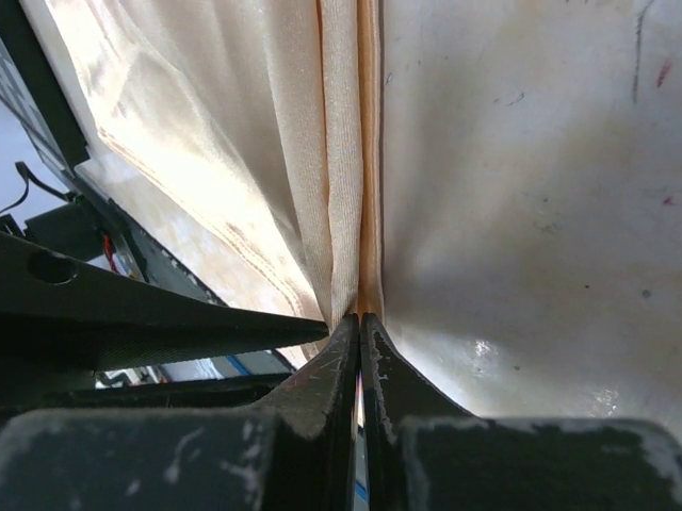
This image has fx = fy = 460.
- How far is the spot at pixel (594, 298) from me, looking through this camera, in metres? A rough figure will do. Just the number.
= 0.08
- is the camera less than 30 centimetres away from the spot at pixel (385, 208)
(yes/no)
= Yes.
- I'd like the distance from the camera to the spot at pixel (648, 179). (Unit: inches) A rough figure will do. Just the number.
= 3
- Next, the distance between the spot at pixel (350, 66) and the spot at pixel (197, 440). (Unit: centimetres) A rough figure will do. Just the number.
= 9
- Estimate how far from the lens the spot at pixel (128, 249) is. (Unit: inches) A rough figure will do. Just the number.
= 18
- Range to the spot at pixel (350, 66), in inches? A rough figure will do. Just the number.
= 4
